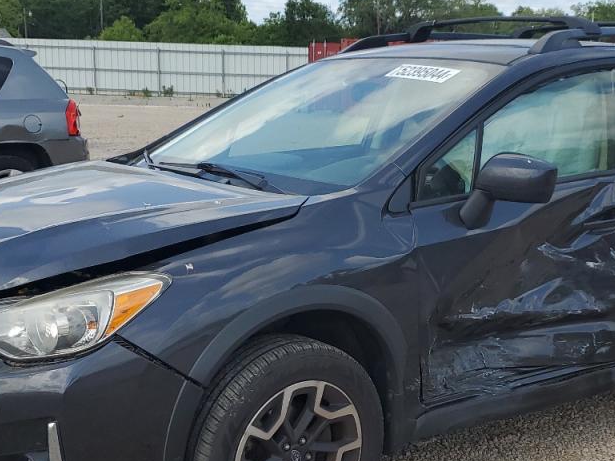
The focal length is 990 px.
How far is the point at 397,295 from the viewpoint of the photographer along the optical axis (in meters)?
3.26

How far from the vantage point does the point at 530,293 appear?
3635mm

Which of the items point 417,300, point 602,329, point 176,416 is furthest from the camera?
point 602,329

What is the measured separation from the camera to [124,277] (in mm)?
2825

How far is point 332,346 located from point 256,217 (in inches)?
19.2

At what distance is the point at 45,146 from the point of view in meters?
9.01

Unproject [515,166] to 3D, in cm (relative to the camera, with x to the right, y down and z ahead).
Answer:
(69, -21, 330)

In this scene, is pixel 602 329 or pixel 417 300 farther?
pixel 602 329

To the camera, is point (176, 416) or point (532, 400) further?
point (532, 400)

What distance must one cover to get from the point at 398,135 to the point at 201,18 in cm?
7921

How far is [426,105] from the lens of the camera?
12.1 ft

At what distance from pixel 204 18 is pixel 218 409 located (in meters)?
80.0

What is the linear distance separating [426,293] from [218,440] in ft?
2.99

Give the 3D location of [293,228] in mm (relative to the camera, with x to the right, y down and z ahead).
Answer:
(-43, -5, 3112)

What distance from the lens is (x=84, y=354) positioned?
2710mm

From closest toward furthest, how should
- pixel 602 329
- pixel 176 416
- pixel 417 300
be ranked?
pixel 176 416 → pixel 417 300 → pixel 602 329

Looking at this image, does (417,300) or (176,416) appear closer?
(176,416)

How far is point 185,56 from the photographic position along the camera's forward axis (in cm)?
4491

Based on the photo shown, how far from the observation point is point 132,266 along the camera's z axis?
2.85 m

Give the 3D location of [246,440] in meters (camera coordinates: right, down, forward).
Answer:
(-0.18, 0.63, 2.93)

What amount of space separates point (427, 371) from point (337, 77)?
148 centimetres

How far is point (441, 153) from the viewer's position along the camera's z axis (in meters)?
3.47

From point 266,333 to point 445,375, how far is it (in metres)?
0.74
